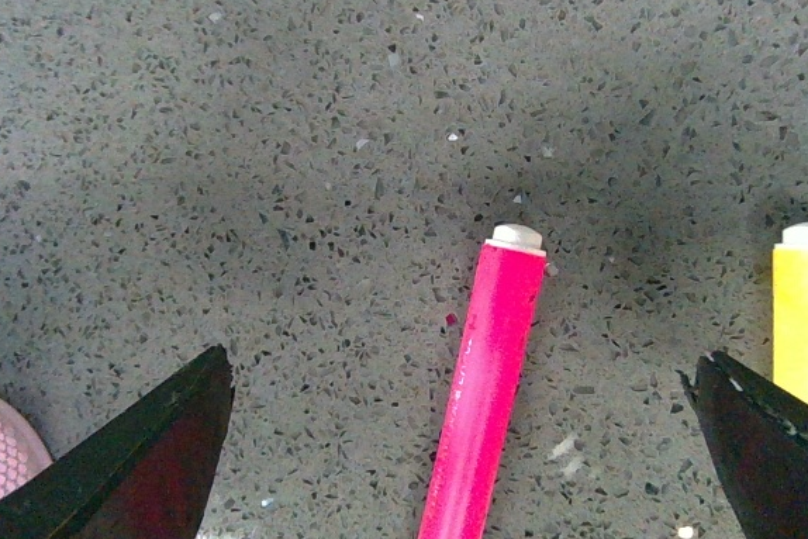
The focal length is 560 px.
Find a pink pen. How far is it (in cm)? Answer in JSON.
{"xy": [511, 261], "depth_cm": 13.1}
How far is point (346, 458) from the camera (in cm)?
14.7
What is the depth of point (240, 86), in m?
0.15
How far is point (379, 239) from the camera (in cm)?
14.6
